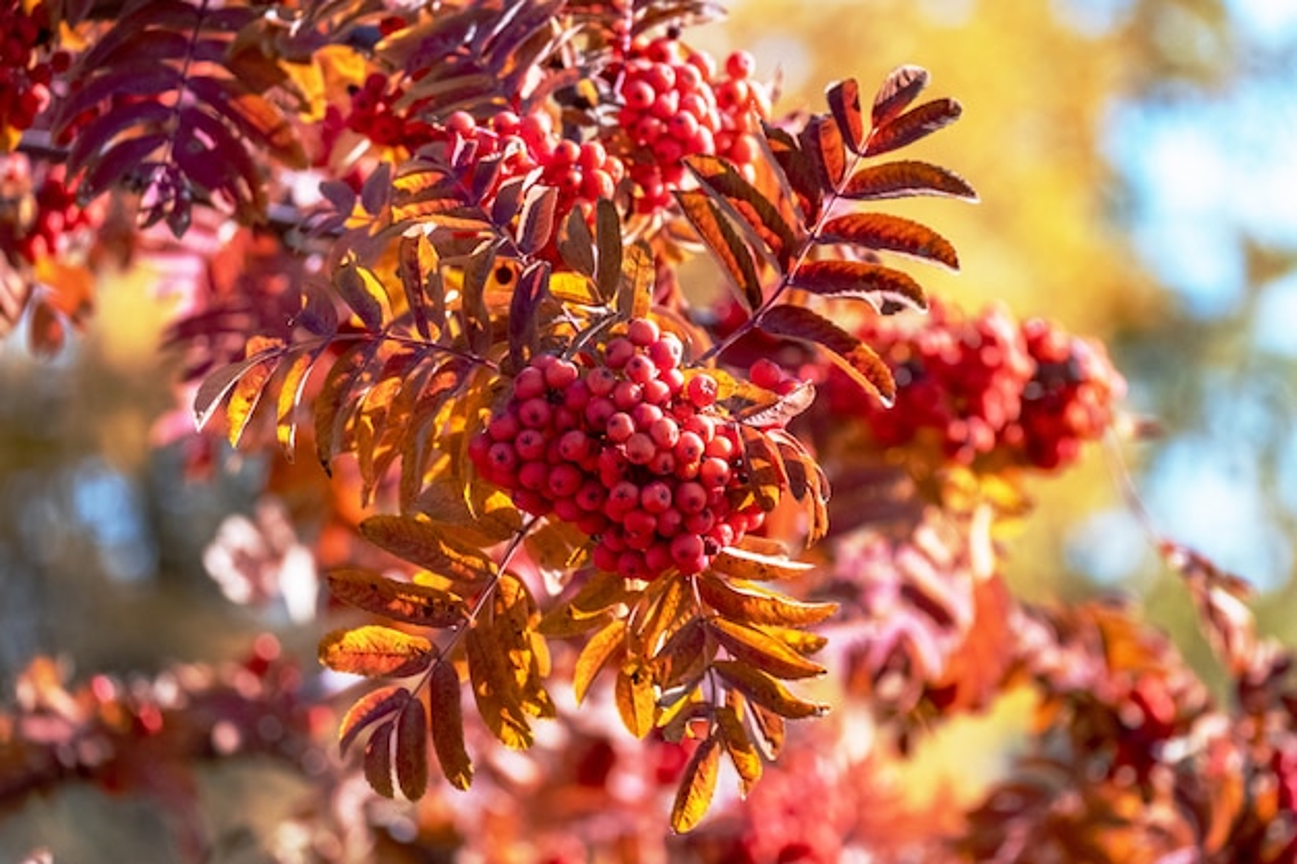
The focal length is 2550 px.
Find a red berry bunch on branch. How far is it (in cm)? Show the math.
Location: (624, 454)
Edges: (512, 388), (753, 529)
Size in the image = √((753 - 512)² + (529 - 388)²) = 279 px
True size ≈ 7.7 cm
Distance = focal length · true size / size in the image = 2550 · 7.7 / 279 = 70.4 cm
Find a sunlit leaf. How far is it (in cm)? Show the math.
Location: (398, 599)
Edges: (330, 581), (465, 616)
Size in the image = √((465 - 330)² + (616 - 581)²) = 139 px
True size ≈ 4.0 cm
Distance = focal length · true size / size in the image = 2550 · 4.0 / 139 = 73.4 cm
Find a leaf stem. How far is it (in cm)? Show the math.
Location: (792, 270)
Edges: (701, 363), (862, 154)
Size in the image = √((862 - 701)² + (363 - 154)²) = 264 px
True size ≈ 7.9 cm
Distance = focal length · true size / size in the image = 2550 · 7.9 / 264 = 76.3 cm
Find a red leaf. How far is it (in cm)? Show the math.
Location: (891, 237)
Edges: (825, 224), (958, 253)
Size in the image = √((958 - 825)² + (253 - 224)²) = 136 px
True size ≈ 4.0 cm
Distance = focal length · true size / size in the image = 2550 · 4.0 / 136 = 75.0 cm
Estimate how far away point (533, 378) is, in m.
0.700
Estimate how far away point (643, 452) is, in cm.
69.1
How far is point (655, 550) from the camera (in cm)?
70.3
